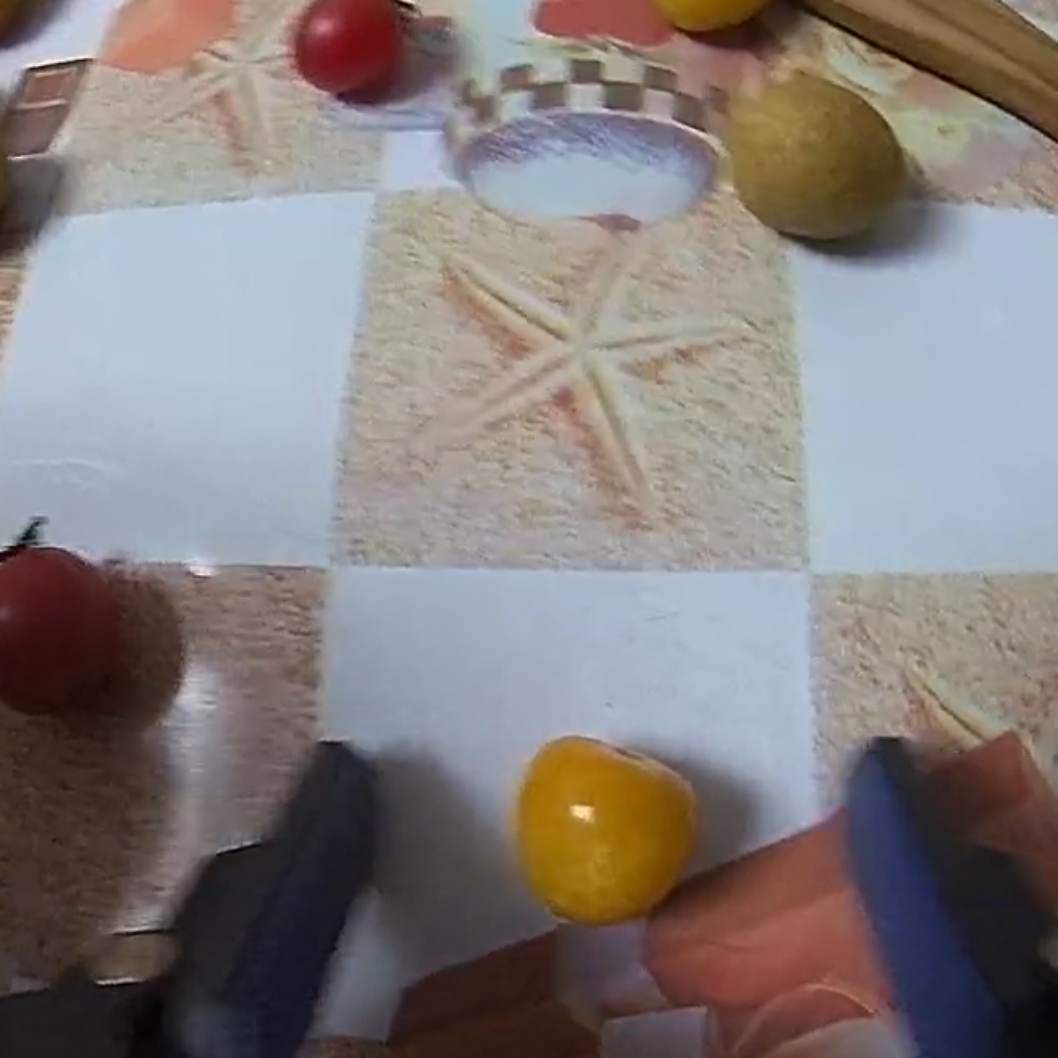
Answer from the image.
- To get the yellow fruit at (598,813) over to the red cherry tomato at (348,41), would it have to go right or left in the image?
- Left.
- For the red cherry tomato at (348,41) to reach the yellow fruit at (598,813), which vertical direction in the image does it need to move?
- Down.
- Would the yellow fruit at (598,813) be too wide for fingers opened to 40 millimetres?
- No.
